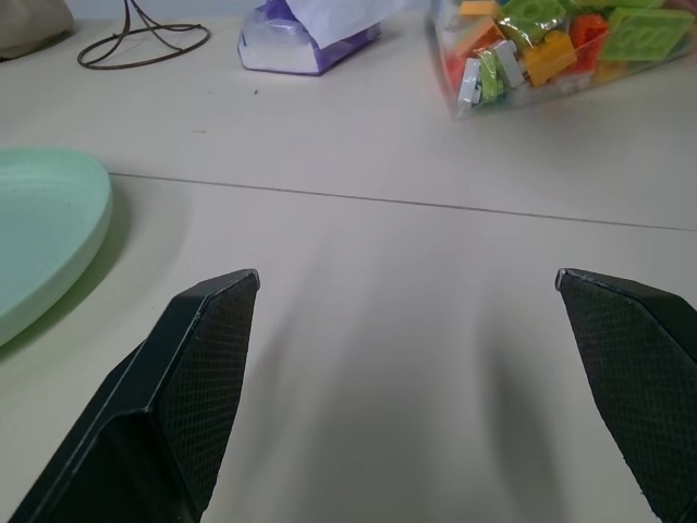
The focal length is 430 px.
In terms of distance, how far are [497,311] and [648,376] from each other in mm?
102

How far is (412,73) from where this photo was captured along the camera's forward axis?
0.373 meters

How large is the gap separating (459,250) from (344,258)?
54 millimetres

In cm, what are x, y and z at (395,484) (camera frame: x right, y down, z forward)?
(1.6, 6.8, 13.0)

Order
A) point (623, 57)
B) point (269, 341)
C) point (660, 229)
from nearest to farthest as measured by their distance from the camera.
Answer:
point (269, 341) → point (660, 229) → point (623, 57)

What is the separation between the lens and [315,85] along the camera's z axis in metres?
0.375

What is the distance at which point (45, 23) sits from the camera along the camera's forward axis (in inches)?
21.19

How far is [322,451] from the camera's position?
137 millimetres

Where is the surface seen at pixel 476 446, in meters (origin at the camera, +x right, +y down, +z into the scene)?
(0.043, 0.059, 0.136)

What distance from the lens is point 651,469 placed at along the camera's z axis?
7.1 centimetres

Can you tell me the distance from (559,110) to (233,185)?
226 millimetres

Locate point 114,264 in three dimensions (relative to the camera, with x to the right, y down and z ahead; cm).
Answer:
(-11.4, 0.2, 21.4)

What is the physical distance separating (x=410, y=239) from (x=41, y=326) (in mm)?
172

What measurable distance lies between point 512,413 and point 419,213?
0.117 meters

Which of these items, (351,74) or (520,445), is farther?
(351,74)

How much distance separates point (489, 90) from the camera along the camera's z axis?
0.305 metres

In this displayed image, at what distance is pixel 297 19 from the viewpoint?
0.383 metres

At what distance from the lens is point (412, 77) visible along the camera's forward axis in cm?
36.4

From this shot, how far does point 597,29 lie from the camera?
0.300 m

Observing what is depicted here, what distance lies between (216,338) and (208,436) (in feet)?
0.053

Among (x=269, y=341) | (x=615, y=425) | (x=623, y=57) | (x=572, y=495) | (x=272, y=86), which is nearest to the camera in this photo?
(x=615, y=425)

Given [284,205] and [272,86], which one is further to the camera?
[272,86]
